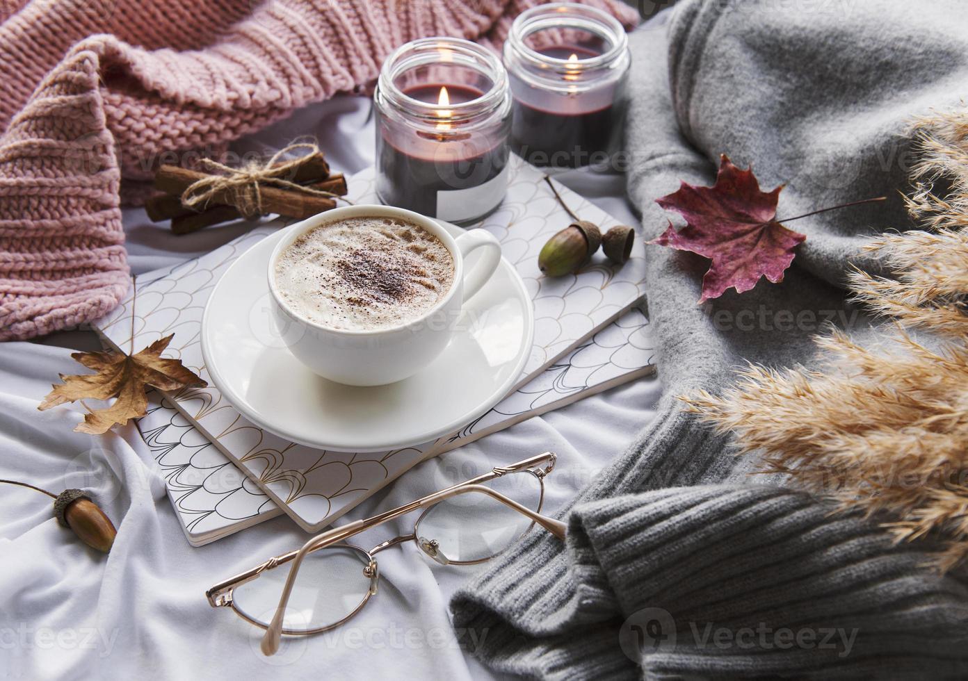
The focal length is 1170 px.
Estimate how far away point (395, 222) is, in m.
0.503
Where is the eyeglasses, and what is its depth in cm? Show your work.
Position in the image: (356, 571)
Opposite edges: (211, 606), (553, 466)
Size in the image = √((553 − 211)² + (606 − 466)²) = 370 px
Actual size ≈ 14.5 cm
Distance from the camera = focal length × actual size ÷ size in the image = 1170 × 14.5 ÷ 370 = 45.9 cm
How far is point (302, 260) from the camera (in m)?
0.484
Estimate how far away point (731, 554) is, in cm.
41.6
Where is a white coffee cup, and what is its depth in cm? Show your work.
Position in the image: (390, 340)
Opposite edges: (291, 350), (498, 256)
Size in the image = √((498 − 291)² + (350 − 256)²) = 227 px
Actual size ≈ 9.1 cm
Distance from the camera = focal length × actual size ÷ size in the image = 1170 × 9.1 ÷ 227 = 46.9 cm
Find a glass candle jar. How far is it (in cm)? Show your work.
Position in the image: (444, 128)
Opposite edges: (439, 37), (446, 219)
Size in the image = √((446 − 439)² + (219 − 37)²) = 182 px
Actual size ≈ 8.8 cm
Distance from the camera = focal length × actual size ÷ size in the image = 1170 × 8.8 ÷ 182 = 56.6 cm
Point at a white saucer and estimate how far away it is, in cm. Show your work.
Position in the image: (350, 406)
Opposite edges: (207, 363), (521, 369)
Size in the image = √((521 − 207)² + (369 − 363)²) = 314 px
Actual size ≈ 13.1 cm
Distance from the camera = focal length × actual size ÷ size in the image = 1170 × 13.1 ÷ 314 = 48.8 cm
